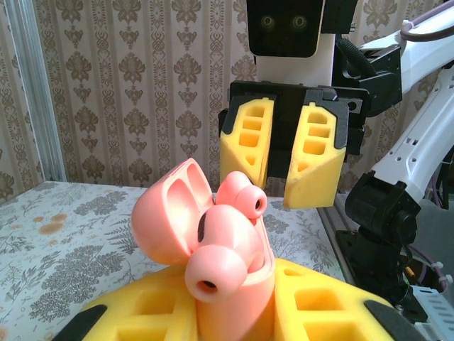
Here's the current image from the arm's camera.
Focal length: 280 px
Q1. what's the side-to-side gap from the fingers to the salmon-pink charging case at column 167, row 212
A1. 0.015 meters to the left

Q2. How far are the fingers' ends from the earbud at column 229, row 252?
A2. ~0.041 meters

